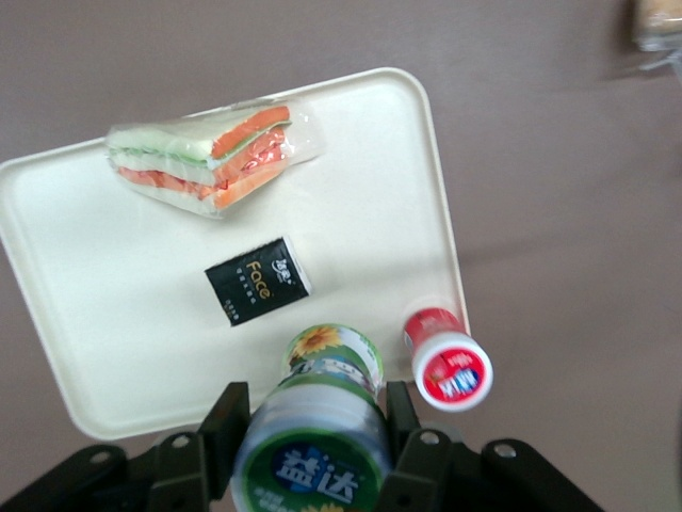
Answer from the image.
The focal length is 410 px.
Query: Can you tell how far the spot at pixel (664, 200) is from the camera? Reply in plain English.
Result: The spot at pixel (664, 200) lies at roughly 351 mm from the camera.
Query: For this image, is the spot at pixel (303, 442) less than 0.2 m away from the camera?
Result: Yes.
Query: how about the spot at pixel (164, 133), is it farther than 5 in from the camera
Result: Yes.
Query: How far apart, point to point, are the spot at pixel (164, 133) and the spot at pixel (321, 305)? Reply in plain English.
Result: The distance from the spot at pixel (164, 133) to the spot at pixel (321, 305) is 189 mm.
